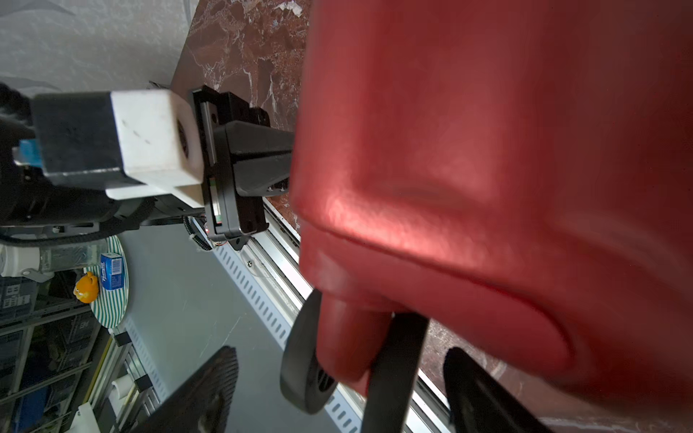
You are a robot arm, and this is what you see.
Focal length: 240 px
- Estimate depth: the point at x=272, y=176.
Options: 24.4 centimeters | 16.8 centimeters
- 16.8 centimeters
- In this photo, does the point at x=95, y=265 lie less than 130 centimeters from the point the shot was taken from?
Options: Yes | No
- Yes
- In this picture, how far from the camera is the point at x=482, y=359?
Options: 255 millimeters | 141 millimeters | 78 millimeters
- 255 millimeters
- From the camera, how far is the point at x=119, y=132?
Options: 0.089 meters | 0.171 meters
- 0.089 meters
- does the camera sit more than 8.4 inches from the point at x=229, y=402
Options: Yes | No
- No
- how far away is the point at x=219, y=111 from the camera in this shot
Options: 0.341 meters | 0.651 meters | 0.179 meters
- 0.179 meters
